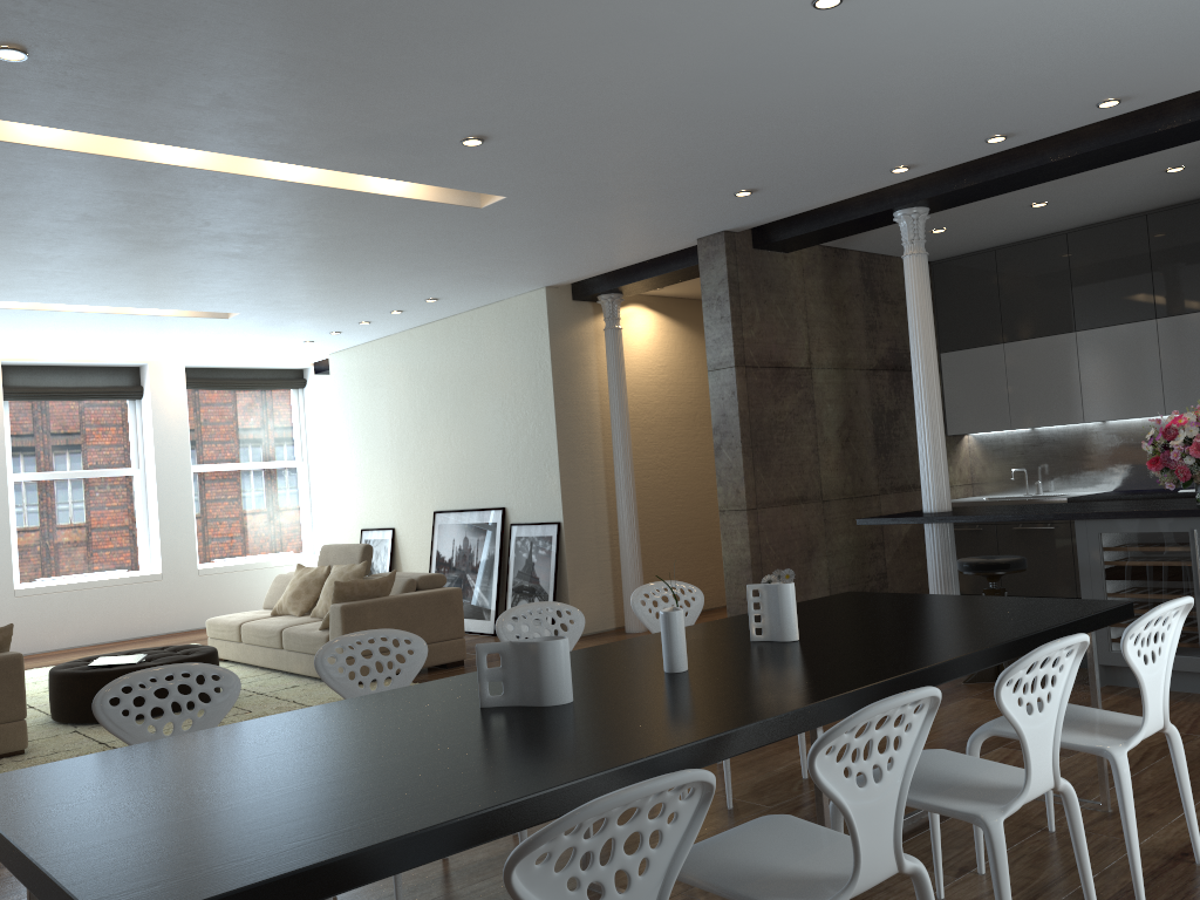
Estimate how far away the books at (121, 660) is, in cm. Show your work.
Endpoints: (89, 662), (145, 658)
Real size: about 36.4 cm
Size in pixels = sqrt((145 - 89)^2 + (662 - 658)^2) = 56 px
Focal length: about 1040 px
Depth = focal length * real size / size in pixels = 1040 * 36.4 / 56 = 676.0 cm
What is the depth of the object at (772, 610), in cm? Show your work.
Endpoints: (776, 570), (776, 642)
Real size: about 23.6 cm
Size in pixels = 642 - 570 = 72 px
Depth = focal length * real size / size in pixels = 1040 * 23.6 / 72 = 340.9 cm
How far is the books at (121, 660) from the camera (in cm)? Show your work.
Endpoints: (89, 662), (145, 658)
Real size: about 36.4 cm
Size in pixels = sqrt((145 - 89)^2 + (662 - 658)^2) = 56 px
Depth = focal length * real size / size in pixels = 1040 * 36.4 / 56 = 676.0 cm
